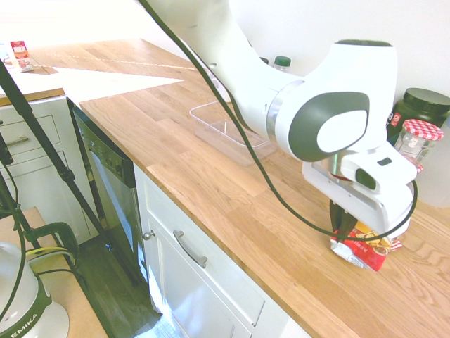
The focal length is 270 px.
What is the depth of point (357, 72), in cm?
30.9
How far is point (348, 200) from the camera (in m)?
0.430
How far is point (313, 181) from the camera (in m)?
0.505
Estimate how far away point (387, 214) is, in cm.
35.8
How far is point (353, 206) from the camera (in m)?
0.424
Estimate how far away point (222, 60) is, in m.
0.341
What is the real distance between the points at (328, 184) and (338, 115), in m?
0.195
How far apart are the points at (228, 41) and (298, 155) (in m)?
0.162
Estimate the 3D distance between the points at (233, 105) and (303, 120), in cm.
14.4
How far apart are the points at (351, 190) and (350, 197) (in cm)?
1.2
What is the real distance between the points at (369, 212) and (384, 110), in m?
0.146
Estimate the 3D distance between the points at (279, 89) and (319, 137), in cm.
8.1
